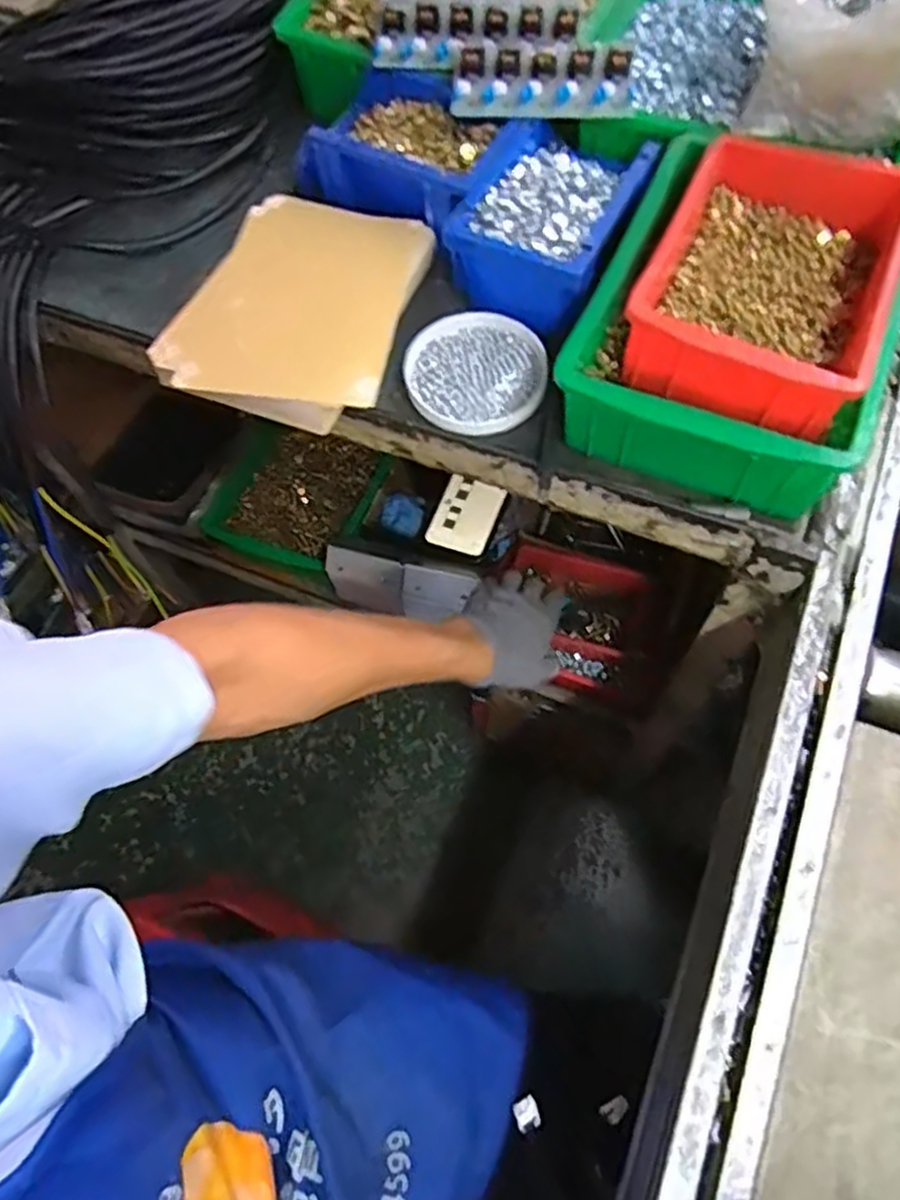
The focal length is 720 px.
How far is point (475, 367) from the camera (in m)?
0.504
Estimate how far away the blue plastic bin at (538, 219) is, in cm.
52.3
